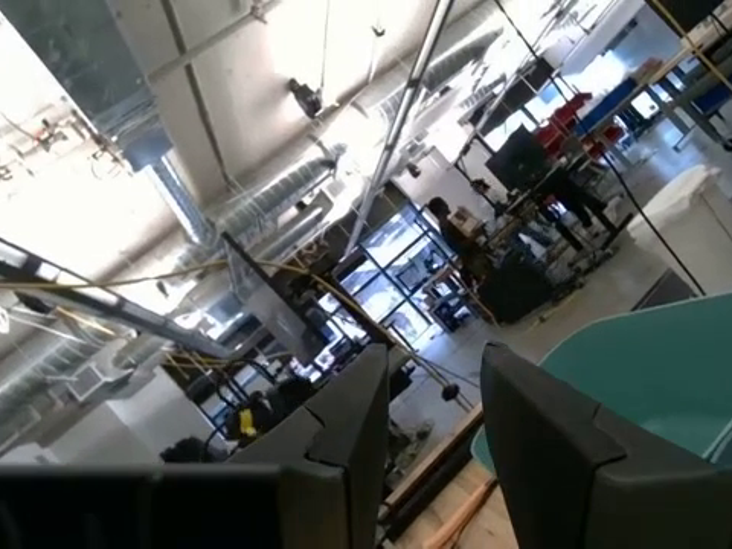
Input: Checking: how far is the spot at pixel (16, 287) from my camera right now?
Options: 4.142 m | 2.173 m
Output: 2.173 m
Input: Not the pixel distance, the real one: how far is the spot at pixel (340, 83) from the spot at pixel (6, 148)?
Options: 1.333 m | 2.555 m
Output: 2.555 m
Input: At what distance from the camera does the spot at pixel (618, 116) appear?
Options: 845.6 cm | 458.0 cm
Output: 458.0 cm
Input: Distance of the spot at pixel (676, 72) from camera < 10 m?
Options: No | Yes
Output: Yes
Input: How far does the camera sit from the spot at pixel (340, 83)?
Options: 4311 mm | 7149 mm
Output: 4311 mm
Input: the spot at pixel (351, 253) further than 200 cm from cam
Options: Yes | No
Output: Yes
